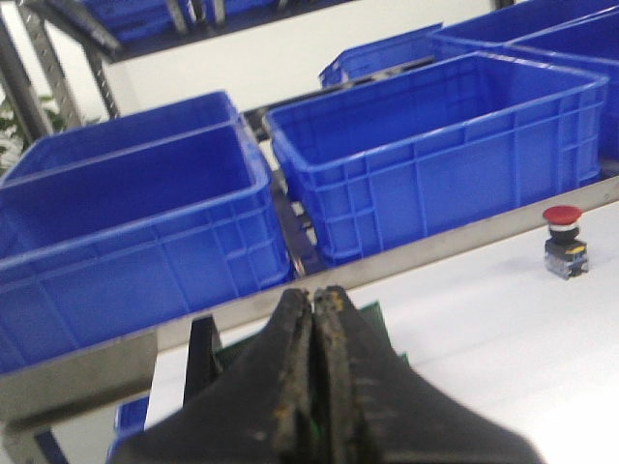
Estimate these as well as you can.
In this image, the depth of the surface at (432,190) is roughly 62.6 centimetres.
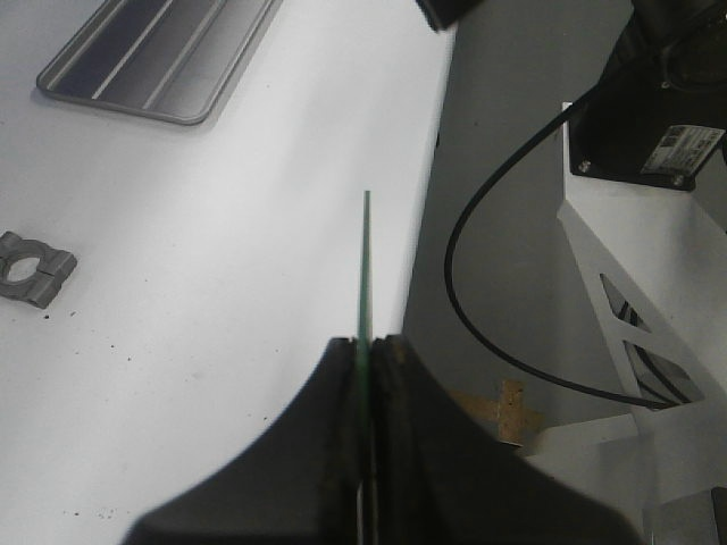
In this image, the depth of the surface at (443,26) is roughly 22.1 centimetres.
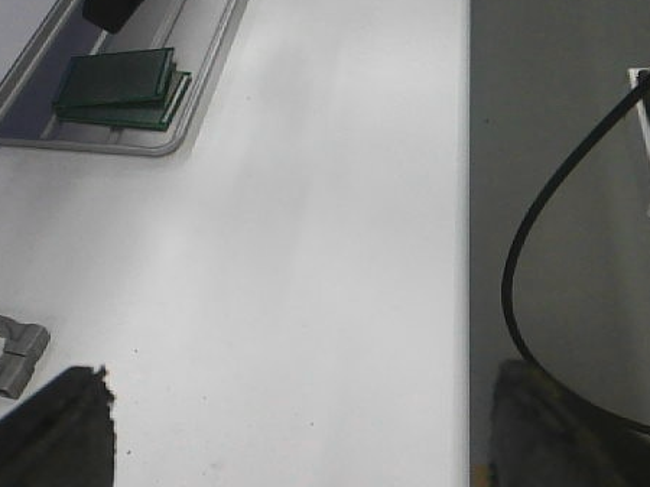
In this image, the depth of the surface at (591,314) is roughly 120.6 centimetres.
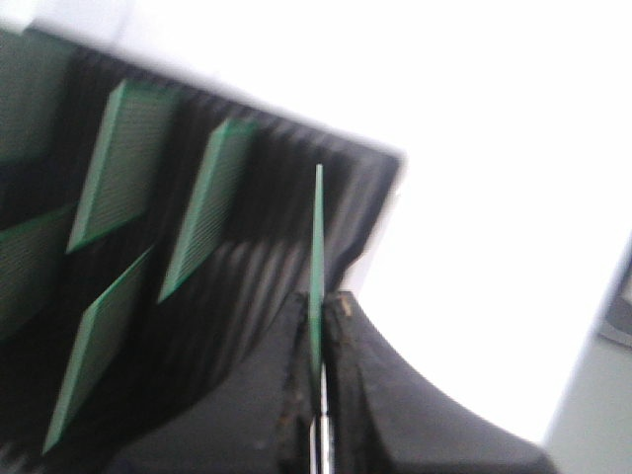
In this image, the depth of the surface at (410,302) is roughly 24.3 centimetres.
